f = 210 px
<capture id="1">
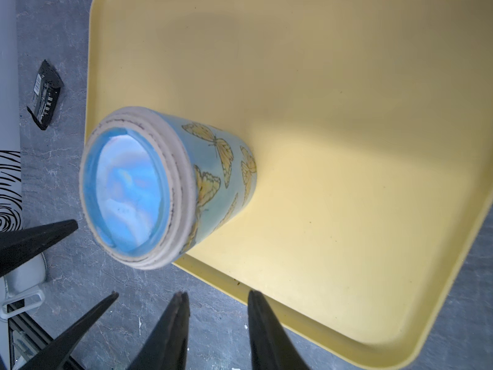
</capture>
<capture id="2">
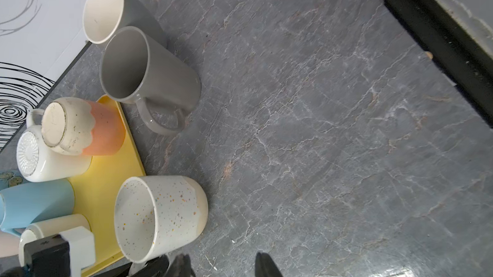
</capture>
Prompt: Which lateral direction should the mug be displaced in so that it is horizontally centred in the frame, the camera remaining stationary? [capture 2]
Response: Right.

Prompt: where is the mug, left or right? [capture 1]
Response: Left.

